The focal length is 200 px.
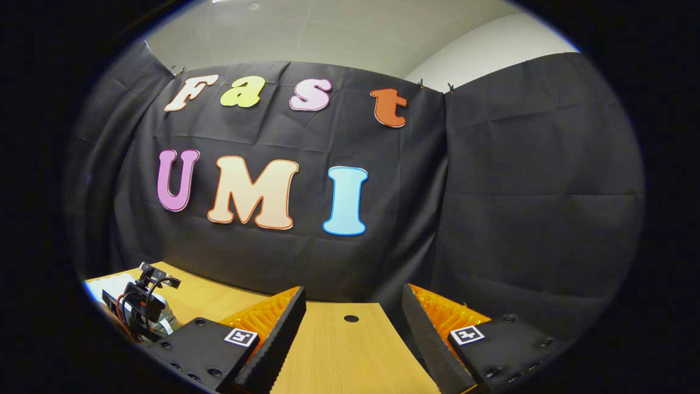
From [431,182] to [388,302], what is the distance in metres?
0.714

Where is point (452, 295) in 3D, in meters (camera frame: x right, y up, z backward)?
(0.464, -0.504, -0.693)

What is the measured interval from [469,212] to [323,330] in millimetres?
796

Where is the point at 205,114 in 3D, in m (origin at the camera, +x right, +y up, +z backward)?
(-0.730, 0.476, -0.693)

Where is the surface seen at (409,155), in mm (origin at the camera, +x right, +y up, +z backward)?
(284, 227, -889)

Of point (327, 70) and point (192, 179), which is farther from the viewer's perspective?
point (327, 70)

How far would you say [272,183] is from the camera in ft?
2.422

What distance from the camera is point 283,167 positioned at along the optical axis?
2.484 ft

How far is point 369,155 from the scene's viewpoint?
851 millimetres

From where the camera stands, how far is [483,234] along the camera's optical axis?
2.145 ft

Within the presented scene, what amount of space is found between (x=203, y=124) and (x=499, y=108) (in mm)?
1409

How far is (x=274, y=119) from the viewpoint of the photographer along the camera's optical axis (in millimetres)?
781

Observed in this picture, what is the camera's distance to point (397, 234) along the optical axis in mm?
848

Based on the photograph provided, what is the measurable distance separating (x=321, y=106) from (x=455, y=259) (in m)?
1.024

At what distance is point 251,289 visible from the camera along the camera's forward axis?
0.675 metres

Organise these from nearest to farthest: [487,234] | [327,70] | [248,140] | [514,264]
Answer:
[514,264], [487,234], [248,140], [327,70]

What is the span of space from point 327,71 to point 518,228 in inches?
48.72

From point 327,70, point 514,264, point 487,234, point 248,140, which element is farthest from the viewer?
point 327,70

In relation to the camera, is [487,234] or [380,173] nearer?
[487,234]

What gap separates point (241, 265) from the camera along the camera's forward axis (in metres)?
0.674

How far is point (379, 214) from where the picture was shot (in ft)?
2.681

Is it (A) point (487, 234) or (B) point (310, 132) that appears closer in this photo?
(A) point (487, 234)

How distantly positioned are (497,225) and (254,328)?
2.689 feet
